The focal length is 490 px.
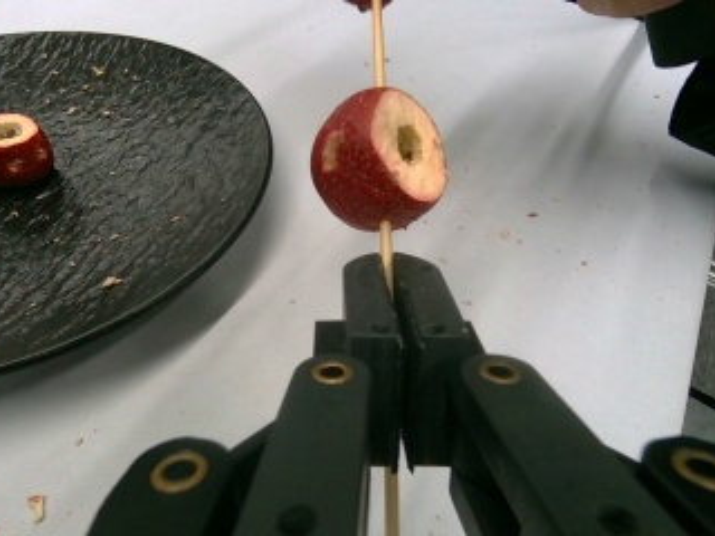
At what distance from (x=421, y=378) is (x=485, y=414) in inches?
0.61

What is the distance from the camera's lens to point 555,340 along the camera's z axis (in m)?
0.180

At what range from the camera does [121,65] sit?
0.244 m

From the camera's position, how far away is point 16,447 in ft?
0.443

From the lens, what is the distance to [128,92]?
0.774 feet

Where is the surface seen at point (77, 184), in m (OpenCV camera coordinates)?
(-0.116, -0.035, 0.195)

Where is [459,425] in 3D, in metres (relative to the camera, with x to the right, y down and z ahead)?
(0.015, 0.023, 0.073)

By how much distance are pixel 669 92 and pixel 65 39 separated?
360 mm

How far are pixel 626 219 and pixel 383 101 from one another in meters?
0.189

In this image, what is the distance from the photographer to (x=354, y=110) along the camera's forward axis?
84 millimetres

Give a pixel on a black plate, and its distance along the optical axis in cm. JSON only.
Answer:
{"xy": [88, 224], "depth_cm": 18.1}

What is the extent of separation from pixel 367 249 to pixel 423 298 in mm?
115

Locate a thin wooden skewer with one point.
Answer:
[378,43]

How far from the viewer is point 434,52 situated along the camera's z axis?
0.325 metres

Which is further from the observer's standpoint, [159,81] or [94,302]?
[159,81]

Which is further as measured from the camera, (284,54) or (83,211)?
(284,54)

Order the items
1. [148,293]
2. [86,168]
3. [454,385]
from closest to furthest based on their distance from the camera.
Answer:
1. [454,385]
2. [148,293]
3. [86,168]

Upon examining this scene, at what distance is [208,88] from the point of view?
23.2cm

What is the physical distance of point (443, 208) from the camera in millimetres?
223
